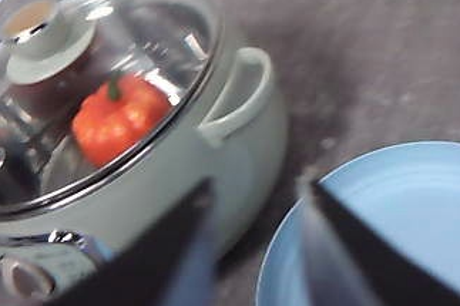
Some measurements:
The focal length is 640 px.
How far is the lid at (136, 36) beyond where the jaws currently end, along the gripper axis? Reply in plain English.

The along-axis distance from the fingertips to the lid at (136, 36) works out to 39.1 cm.

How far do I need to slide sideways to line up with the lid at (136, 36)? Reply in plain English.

Lining my fingers up with the lid at (136, 36) takes a sideways move of 10.1 cm to the left.

